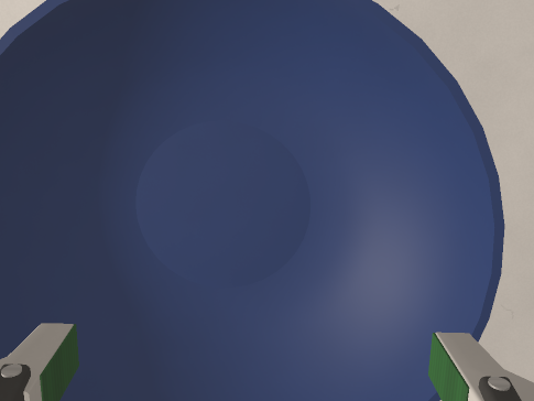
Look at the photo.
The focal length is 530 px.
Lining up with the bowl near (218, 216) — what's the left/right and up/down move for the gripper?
Left 1.5 centimeters, up 1.5 centimeters.
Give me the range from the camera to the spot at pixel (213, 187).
Approx. 21.9 centimeters.
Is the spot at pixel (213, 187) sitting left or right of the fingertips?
Left.
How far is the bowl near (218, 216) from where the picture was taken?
Approx. 22.2 centimeters.
